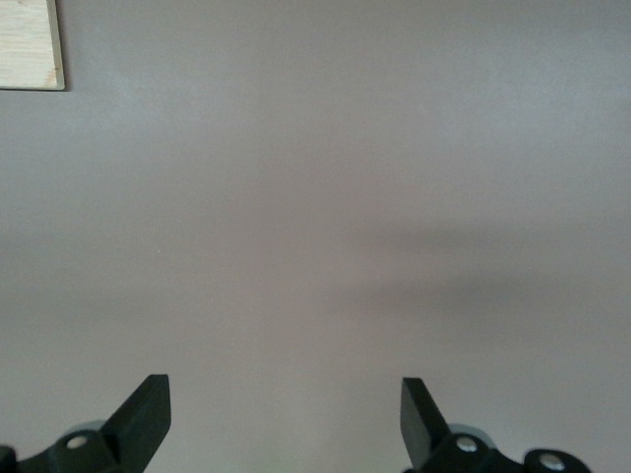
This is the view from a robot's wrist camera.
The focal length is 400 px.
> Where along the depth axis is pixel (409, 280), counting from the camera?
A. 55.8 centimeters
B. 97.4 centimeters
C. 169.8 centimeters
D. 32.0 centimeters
A.
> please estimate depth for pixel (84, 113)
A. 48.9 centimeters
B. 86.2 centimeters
A.
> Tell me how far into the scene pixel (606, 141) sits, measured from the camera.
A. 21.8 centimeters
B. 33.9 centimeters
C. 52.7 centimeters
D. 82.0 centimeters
C.
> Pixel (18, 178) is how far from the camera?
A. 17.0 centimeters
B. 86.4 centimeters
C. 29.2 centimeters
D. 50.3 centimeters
D.
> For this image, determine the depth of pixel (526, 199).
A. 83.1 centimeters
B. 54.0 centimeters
B.
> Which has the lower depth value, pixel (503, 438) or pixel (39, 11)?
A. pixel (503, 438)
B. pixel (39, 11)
B.
